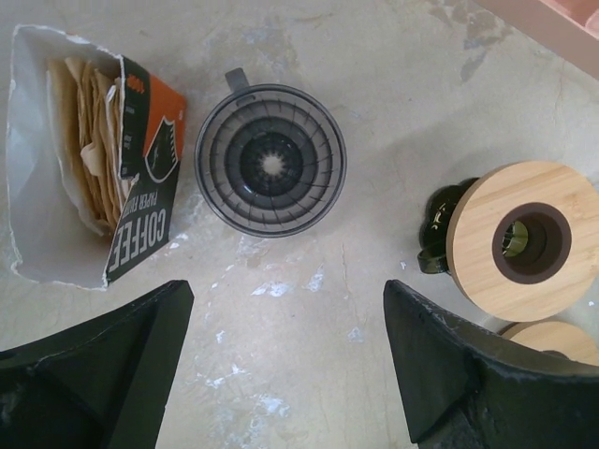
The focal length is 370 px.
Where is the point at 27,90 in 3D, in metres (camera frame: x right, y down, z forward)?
(-0.152, -0.075, 0.198)

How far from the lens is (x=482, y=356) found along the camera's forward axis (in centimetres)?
7.3

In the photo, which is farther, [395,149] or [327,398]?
[327,398]

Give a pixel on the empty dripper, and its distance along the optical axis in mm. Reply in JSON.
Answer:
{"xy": [270, 166], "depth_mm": 335}

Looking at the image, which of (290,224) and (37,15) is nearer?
(290,224)

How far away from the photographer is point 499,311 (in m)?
0.269

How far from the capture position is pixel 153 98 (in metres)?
0.239

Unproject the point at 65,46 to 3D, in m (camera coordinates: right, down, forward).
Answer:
(-0.131, -0.100, 0.198)

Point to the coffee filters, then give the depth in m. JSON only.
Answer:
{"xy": [84, 131], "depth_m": 0.216}

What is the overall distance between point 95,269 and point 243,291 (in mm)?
145

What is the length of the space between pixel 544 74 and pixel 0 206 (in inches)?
20.29

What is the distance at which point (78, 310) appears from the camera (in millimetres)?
340

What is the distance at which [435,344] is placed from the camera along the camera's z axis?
9.1 cm

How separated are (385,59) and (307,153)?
0.123 m

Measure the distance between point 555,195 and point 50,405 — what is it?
304mm

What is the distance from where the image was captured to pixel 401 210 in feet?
1.150

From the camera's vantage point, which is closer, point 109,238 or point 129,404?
point 129,404

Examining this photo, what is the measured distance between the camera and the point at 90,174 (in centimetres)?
23.5

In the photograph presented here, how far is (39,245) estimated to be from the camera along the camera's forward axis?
0.219 meters
